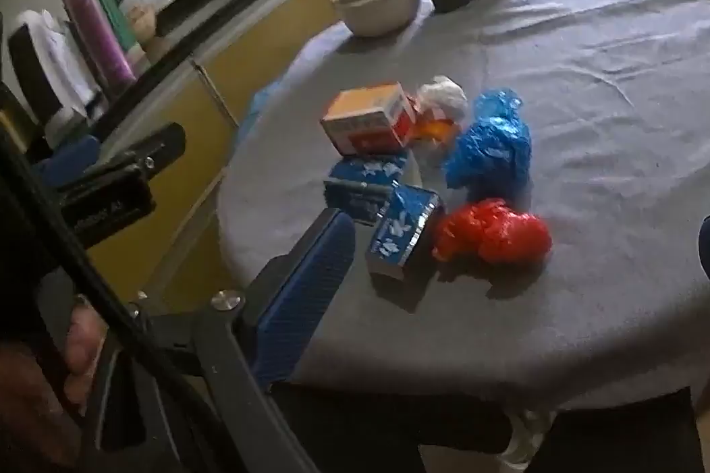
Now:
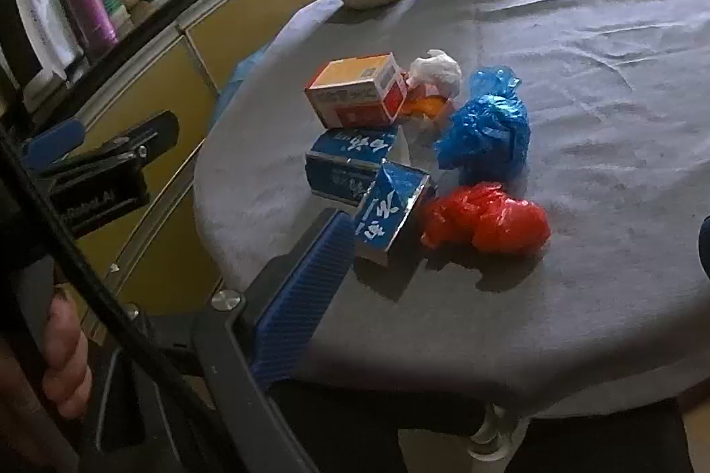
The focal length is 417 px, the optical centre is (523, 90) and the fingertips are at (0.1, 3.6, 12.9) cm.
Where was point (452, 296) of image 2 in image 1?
[464, 305]
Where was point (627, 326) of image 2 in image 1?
[628, 326]
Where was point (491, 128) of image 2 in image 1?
[493, 148]
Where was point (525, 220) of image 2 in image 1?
[526, 231]
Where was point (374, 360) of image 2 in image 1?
[392, 367]
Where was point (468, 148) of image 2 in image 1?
[472, 167]
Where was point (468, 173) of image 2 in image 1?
[474, 191]
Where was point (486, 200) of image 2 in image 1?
[490, 214]
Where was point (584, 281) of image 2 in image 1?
[586, 286]
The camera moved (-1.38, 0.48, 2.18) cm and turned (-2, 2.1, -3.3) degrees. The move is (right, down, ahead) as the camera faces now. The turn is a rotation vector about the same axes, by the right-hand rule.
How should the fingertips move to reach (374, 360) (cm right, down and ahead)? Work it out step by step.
In image 1: (392, 367)
Lens distortion: too large to triangulate
Depth ~ 22.5 cm
Right of the camera ~ -10.1 cm
Down from the camera ~ 18.3 cm
Offset = (right, down, depth) - fingertips = (-10.1, 18.3, 22.5) - (0.1, 3.6, 12.9) = (-10.2, 14.7, 9.6) cm
Would closing now pinch that exact spot? no
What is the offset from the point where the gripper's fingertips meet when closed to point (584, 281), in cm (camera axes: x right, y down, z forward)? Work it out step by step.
In image 1: (586, 286)
Lens distortion: significant, but it mostly cancels in the depth
Without the rotation = (586, 286) rotated by (2, -2.1, 3.3) degrees = (559, 270)
Parallax in x = 559 - 584 = -25 px
Pixels from centre = 559 - 523 = 36 px
Depth = (focal length * move right - pixels from centre * move ahead) / parallax = (417 * (-1.38) - 36 * 2.18) / (-25) = (-575.46 - 78.48) / (-25) = -653.94 / (-25) = 26.2 cm
Right of the camera ~ 4.2 cm
Down from the camera ~ 13.1 cm
Offset = (right, down, depth) - fingertips = (4.2, 13.1, 26.2) - (0.1, 3.6, 12.9) = (4.1, 9.5, 13.3) cm
Would closing now pinch that exact spot? no
